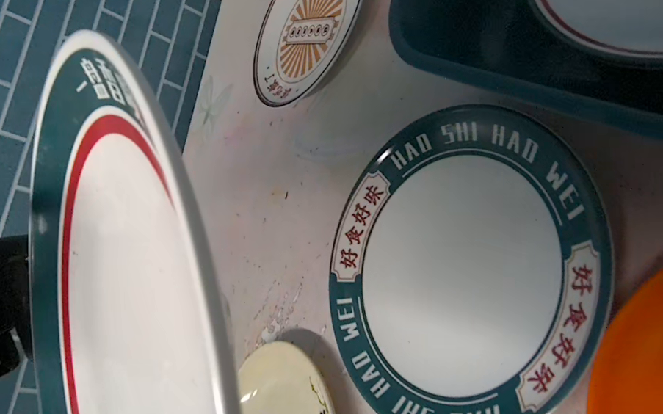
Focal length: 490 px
Q: For this image, determine the depth of point x=322, y=198. Measure in inches.
A: Approximately 17.4 inches
Q: Now find how far point x=233, y=239 is from point x=27, y=339. Measure in inches.
A: Approximately 12.5 inches
Q: Compare point x=261, y=213 with point x=27, y=339: which one is closer to the camera?
A: Point x=27, y=339
Q: Compared to point x=537, y=183, how much farther from the lens is point x=340, y=169 (inches)?
A: Approximately 5.4 inches
Q: Depth to point x=288, y=249, please. Measure in inches.
A: Approximately 18.2 inches
